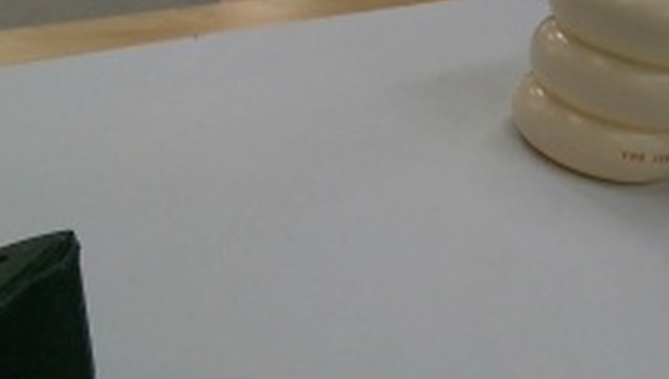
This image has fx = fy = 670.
### Estimate the distance between the camera and the surface at (664, 134). In inches, please.
13.2 inches

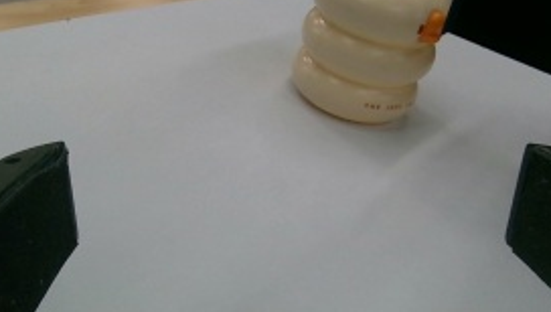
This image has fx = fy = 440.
### Estimate the distance between the camera and the surface at (116, 7). In inches, please.
18.6 inches

